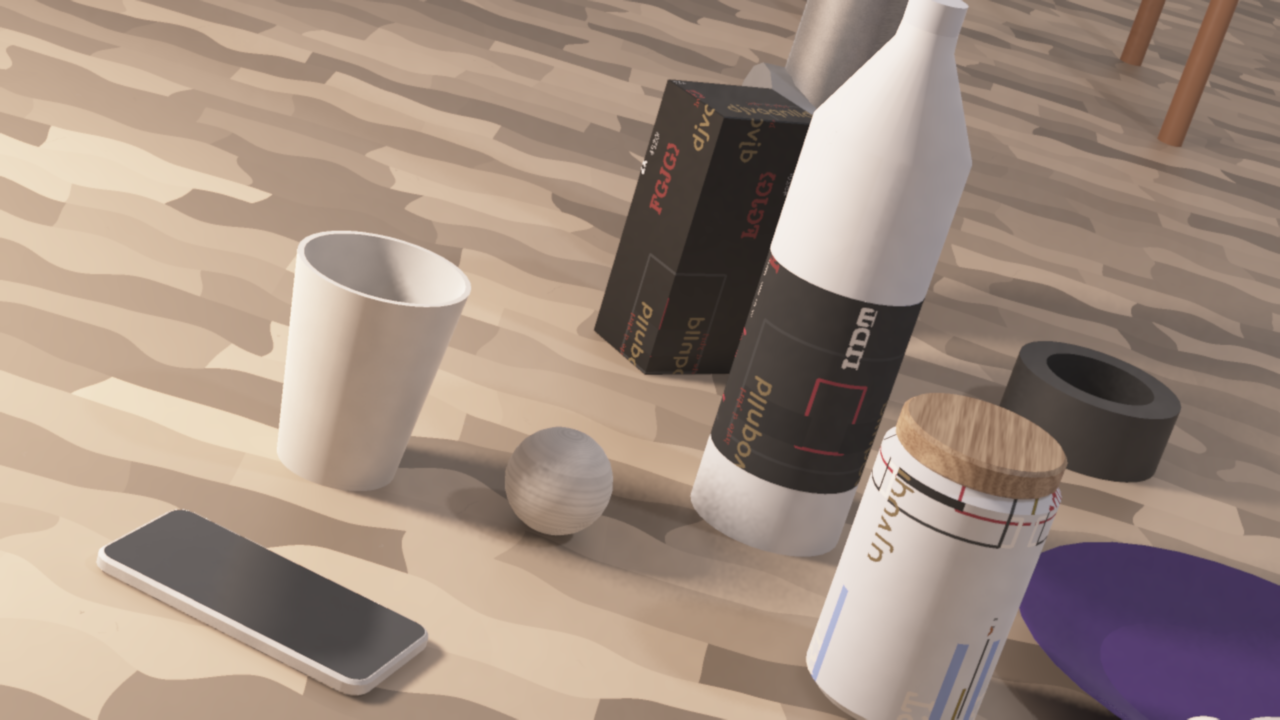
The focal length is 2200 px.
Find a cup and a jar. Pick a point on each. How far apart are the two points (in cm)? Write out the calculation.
Cup: pixel (362, 354), depth ~ 110.0 cm
Jar: pixel (936, 561), depth ~ 102.9 cm
Gap in the image plane ~ 29.4 cm
Depth gap = 110.0 - 102.9 = 7.1 cm
Straight-line distance = sqrt(gap in the image plane**2 + depth gap**2) = sqrt(29.4**2 + 7.1**2) = 30.2 cm
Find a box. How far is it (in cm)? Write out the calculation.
Location: (701, 226)
Edge pixels: (657, 374), (743, 86)
Apparent size = sqrt((743 - 657)**2 + (374 - 86)**2) = 301 px
Real size ~ 18.9 cm
Depth = focal length * real size / apparent size = 2200 * 18.9 / 301 = 138.1 cm
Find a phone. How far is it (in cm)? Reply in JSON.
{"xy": [265, 601], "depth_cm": 100.4}
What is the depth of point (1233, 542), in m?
1.42
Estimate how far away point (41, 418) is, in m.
1.12
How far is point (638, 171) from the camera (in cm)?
178.3
